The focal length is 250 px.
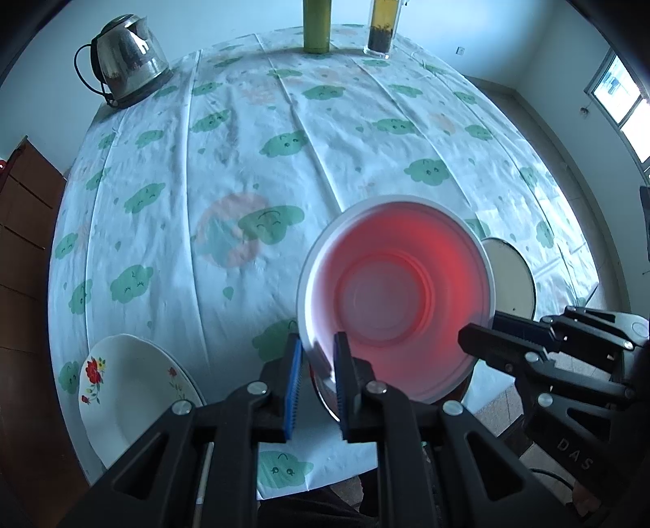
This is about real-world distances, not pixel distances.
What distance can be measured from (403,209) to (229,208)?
0.645ft

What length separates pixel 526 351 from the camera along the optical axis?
0.271 ft

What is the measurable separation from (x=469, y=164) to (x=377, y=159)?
15.0cm

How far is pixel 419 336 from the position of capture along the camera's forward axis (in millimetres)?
155

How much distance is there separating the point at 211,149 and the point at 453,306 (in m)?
0.335

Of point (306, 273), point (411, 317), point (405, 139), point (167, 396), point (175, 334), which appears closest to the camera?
point (306, 273)

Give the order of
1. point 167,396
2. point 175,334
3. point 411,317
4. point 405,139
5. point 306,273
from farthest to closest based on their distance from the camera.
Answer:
point 405,139 → point 175,334 → point 167,396 → point 411,317 → point 306,273

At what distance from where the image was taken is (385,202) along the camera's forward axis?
127mm

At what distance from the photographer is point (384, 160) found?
0.281 meters

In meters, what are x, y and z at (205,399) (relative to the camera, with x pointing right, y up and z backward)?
(-0.107, -0.116, -0.200)

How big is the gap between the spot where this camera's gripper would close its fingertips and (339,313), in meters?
0.038

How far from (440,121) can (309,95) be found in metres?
0.219

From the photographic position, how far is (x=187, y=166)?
27.7 centimetres

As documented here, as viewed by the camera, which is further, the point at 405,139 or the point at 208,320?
the point at 405,139

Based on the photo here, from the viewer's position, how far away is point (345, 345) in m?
0.105

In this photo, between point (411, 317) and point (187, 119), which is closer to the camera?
point (411, 317)

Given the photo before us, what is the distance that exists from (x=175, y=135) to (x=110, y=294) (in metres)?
0.257

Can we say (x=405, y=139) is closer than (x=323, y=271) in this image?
No

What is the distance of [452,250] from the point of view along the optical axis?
136 mm

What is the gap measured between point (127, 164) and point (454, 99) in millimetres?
612

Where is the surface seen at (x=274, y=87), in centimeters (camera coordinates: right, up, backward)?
(-7.5, 32.4, -32.9)

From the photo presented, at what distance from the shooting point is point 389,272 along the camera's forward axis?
16.3 cm

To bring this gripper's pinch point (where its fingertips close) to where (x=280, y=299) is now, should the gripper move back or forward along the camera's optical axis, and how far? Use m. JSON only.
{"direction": "forward", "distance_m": 0.098}

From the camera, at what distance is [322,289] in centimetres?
13.7

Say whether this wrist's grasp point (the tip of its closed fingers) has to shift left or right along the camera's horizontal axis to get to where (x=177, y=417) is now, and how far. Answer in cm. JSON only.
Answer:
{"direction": "left", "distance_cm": 4.3}

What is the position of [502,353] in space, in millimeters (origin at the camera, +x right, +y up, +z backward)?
(91, -38, -93)

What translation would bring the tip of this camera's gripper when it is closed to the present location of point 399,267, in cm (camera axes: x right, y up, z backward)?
(5.6, 4.1, -3.2)
